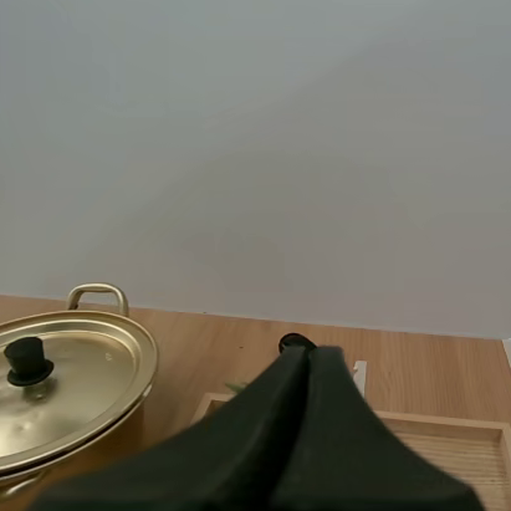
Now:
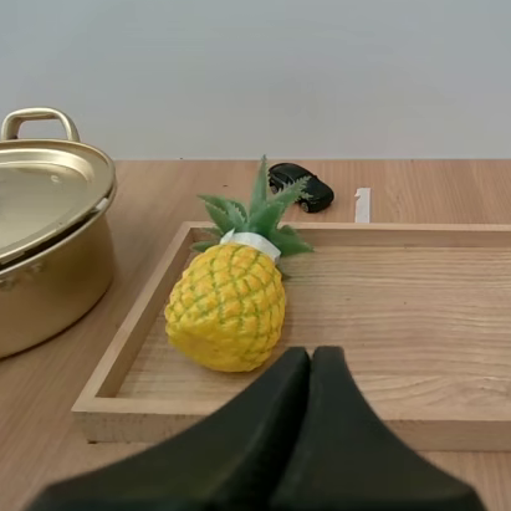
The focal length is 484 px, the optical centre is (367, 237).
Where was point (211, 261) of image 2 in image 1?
hidden
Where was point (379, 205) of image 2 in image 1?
[373, 381]
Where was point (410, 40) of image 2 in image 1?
[411, 241]
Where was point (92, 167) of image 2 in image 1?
[139, 345]
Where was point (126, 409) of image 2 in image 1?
out of view
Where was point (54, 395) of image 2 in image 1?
out of view
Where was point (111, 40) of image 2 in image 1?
[163, 218]
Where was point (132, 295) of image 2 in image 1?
hidden
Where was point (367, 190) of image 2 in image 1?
[364, 364]
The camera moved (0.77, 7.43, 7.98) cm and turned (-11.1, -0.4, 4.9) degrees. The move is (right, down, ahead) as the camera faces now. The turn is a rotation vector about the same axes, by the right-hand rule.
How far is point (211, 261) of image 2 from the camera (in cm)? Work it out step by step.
In image 1: hidden, so can't triangulate
Depth ~ 24.8 cm
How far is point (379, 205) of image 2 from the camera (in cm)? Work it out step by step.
In image 1: (373, 381)
Lens distortion: small
Without the rotation = (373, 381) rotated by (11.1, 0.4, -4.9) degrees = (384, 282)
Shift in y = 282 - 205 = 77 px
Pixels from centre = 282 - 237 = 45 px
Depth = (focal length * move down - pixels from centre * move ahead) / shift = (484 * 7.43 - 45 * 7.98) / 77 = (3596.12 - 359.1) / 77 = 3237.02 / 77 = 42.0 cm
